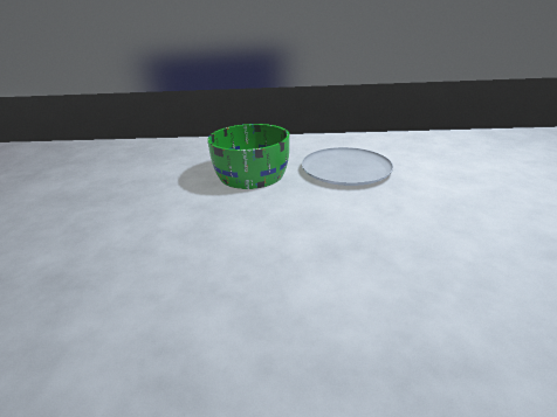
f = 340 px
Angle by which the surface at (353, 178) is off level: 7 deg
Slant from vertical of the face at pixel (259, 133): 2 deg
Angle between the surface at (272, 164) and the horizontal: 84 deg
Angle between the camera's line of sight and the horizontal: 31 deg
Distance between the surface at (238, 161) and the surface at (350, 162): 22.2 cm
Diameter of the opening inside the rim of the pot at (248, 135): 12.9 cm
